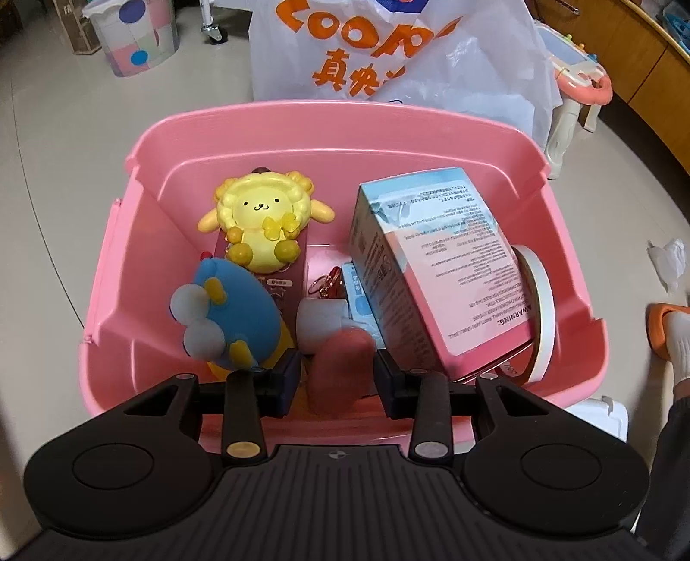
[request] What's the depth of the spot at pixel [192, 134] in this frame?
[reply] 0.177 m
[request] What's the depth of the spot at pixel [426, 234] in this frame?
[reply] 0.157 m
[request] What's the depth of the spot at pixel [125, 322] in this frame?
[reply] 0.135 m
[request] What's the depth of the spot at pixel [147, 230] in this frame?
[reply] 0.159 m
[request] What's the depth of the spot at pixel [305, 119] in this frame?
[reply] 0.183 m
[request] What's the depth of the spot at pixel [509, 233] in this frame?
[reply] 0.217 m
